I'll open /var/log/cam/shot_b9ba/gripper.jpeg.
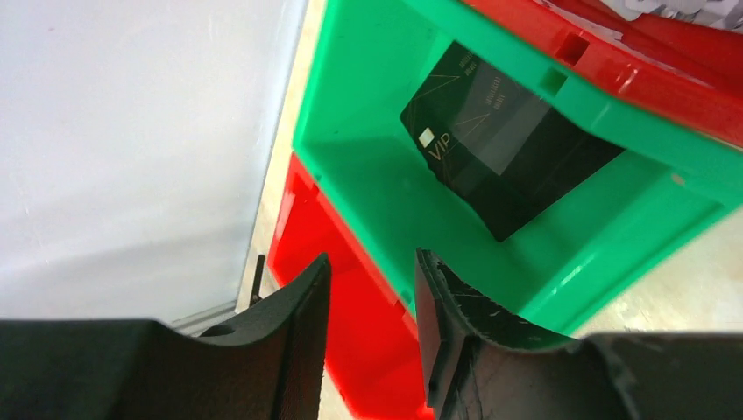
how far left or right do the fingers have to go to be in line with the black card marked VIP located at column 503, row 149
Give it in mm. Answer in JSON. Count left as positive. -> {"left_mm": -68}
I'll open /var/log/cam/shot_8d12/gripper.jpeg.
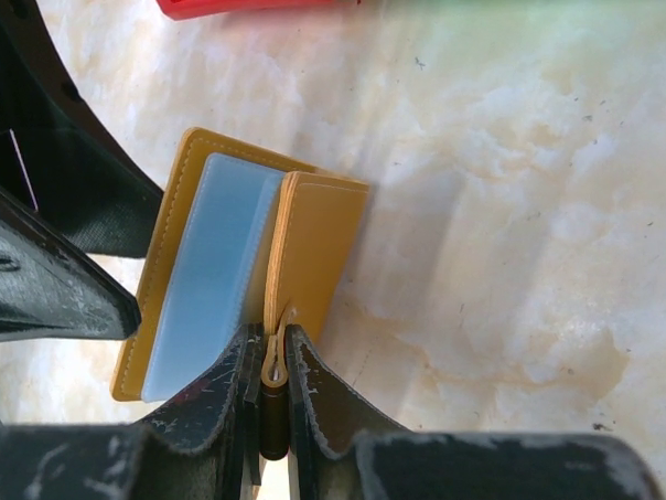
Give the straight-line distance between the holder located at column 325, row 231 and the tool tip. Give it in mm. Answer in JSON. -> {"answer_mm": 40}
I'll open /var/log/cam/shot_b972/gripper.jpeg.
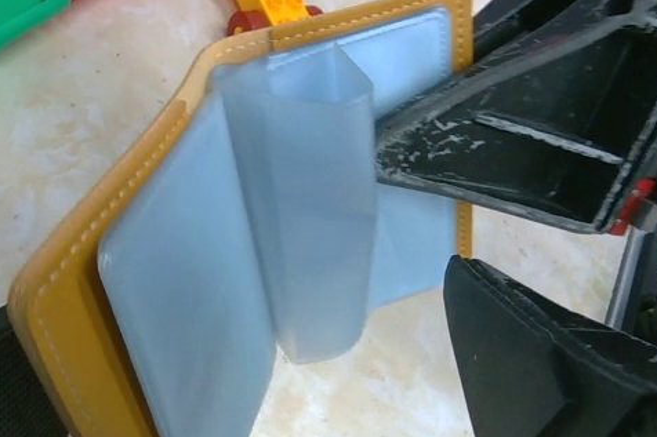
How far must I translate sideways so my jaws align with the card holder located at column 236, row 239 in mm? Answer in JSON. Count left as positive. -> {"left_mm": 10}
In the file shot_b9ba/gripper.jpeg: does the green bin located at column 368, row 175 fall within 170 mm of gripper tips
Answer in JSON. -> {"answer": true}
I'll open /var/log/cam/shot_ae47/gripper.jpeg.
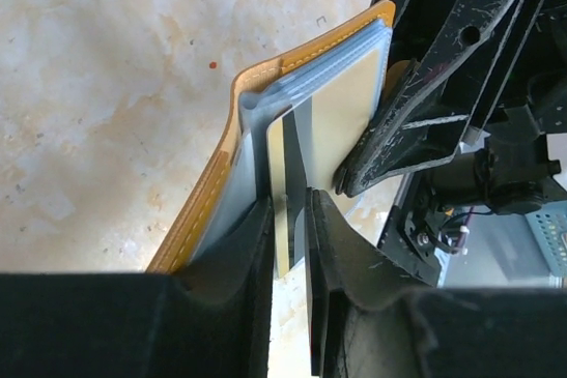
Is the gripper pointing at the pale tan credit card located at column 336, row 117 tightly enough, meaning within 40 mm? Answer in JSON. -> {"answer": true}
